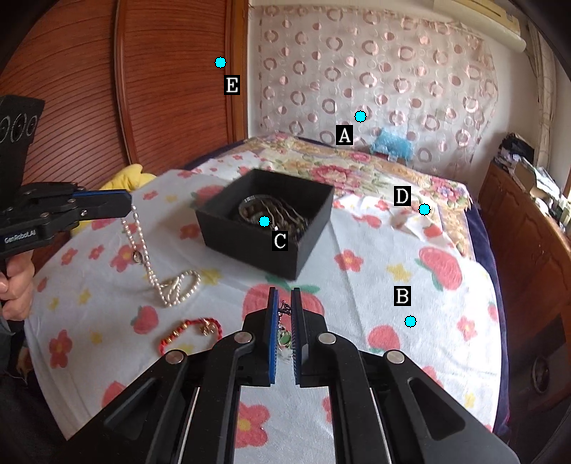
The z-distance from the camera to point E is 91.7 cm.
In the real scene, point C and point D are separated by 90.5 cm, point to point.
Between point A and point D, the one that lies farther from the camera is point A.
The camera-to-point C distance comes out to 27.1 cm.
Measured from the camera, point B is 19.1 cm away.
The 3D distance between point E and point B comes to 141.5 cm.
